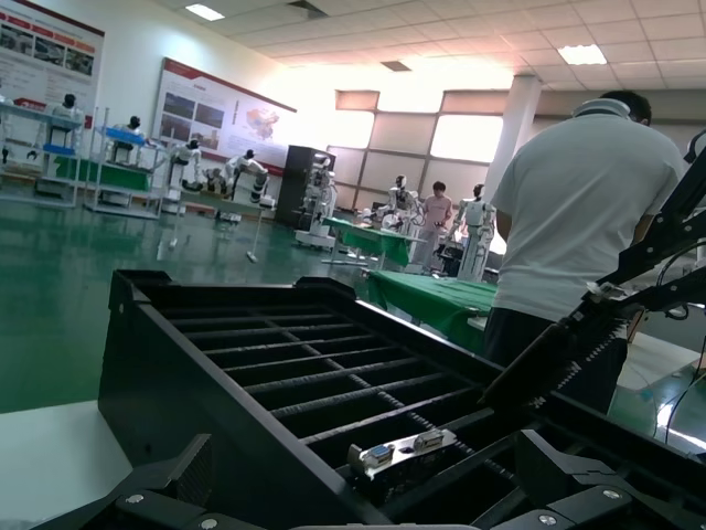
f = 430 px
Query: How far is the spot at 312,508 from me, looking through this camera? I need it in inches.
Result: 8.9 inches.
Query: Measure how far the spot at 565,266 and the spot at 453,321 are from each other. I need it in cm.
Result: 54.1 centimetres.
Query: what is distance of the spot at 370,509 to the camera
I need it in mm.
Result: 209 millimetres.
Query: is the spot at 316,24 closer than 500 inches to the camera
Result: Yes.
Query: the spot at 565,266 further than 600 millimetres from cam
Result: Yes.
